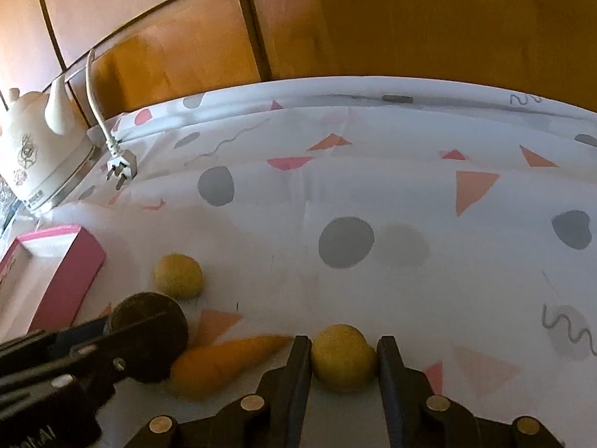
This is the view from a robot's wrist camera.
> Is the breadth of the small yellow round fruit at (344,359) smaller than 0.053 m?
yes
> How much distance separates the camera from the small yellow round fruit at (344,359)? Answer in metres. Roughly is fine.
Somewhere near 0.11 m.
